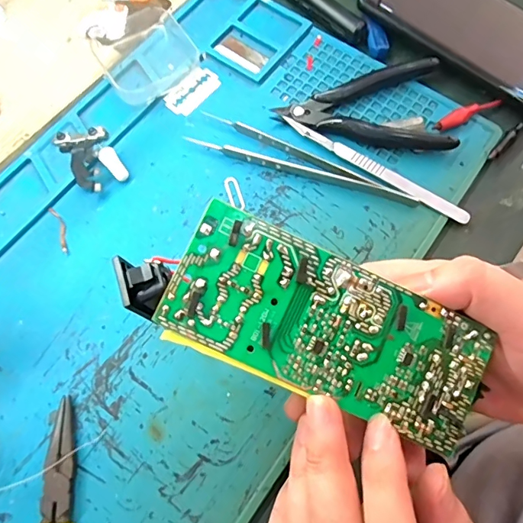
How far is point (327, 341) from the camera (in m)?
0.179
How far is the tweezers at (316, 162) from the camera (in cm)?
29.6
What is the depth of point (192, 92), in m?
0.317
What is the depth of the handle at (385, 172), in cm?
29.6
